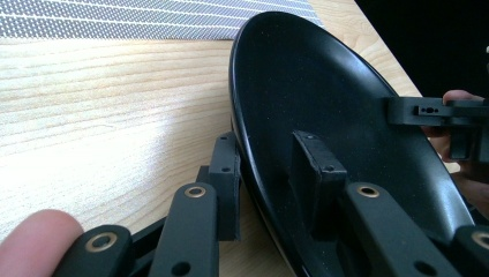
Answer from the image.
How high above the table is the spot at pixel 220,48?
0 mm
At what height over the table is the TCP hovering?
42 mm
